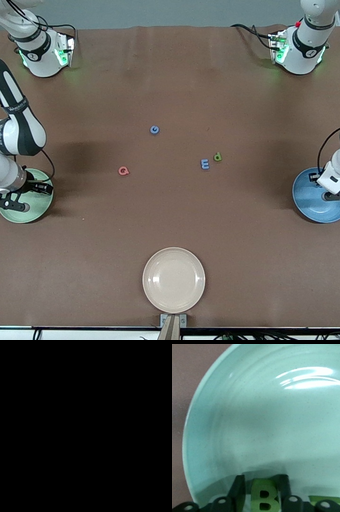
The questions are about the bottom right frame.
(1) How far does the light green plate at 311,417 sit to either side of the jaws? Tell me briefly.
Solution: Looks like 0.041 meters to the right.
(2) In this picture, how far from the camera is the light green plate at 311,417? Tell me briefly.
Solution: Maybe 0.148 meters.
